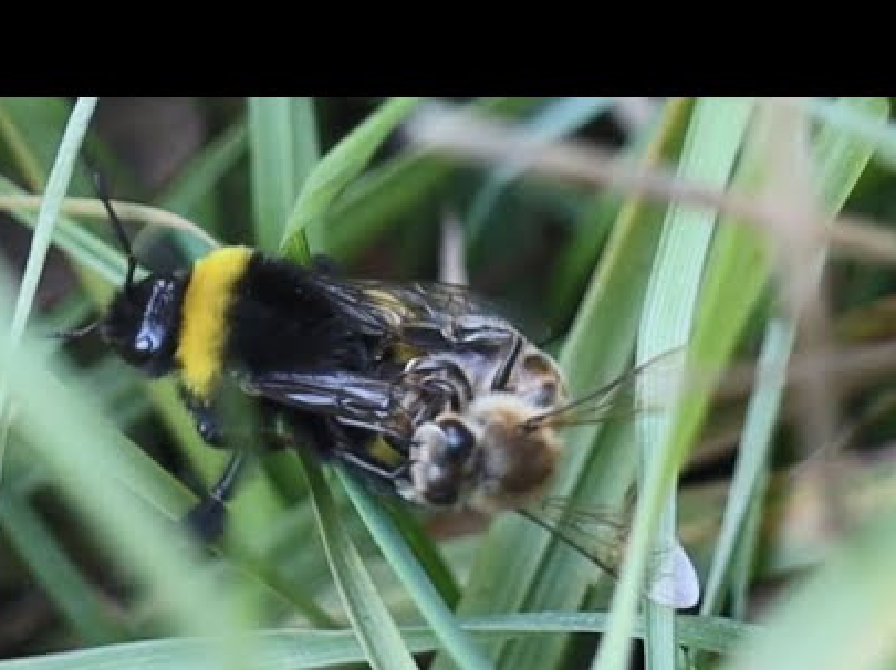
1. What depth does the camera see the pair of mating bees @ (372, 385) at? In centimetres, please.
13.9
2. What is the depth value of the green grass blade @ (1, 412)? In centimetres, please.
12.2
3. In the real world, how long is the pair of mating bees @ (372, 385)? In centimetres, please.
3.6
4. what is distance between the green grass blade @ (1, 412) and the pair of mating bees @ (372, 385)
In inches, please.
1.0
